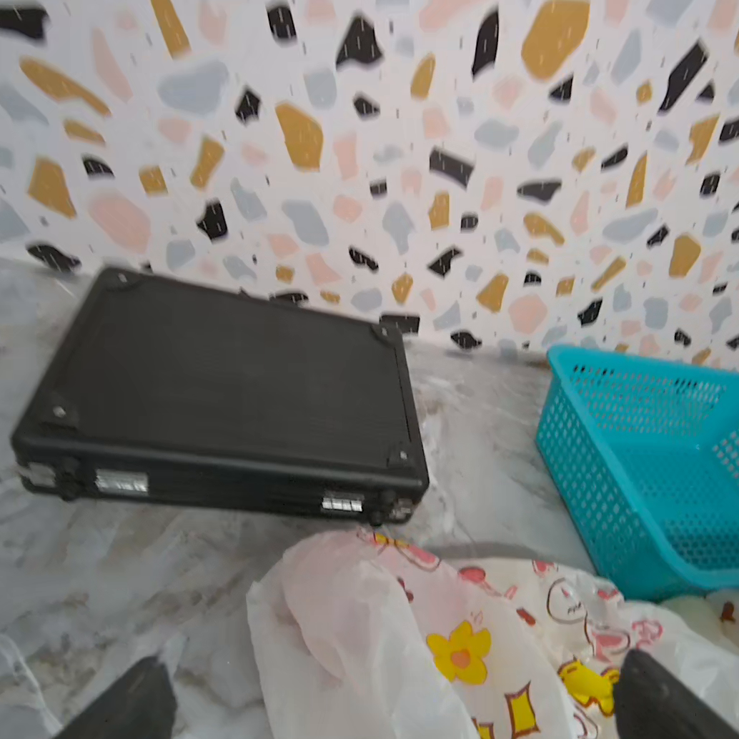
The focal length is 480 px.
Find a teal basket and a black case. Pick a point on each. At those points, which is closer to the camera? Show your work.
Teal basket: pixel (709, 499), depth ≈ 58.1 cm
Black case: pixel (209, 397), depth ≈ 36.8 cm
Depths: 36.8 < 58.1
Answer: black case
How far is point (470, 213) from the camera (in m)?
0.531
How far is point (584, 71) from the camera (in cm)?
45.3
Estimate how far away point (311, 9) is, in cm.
39.1
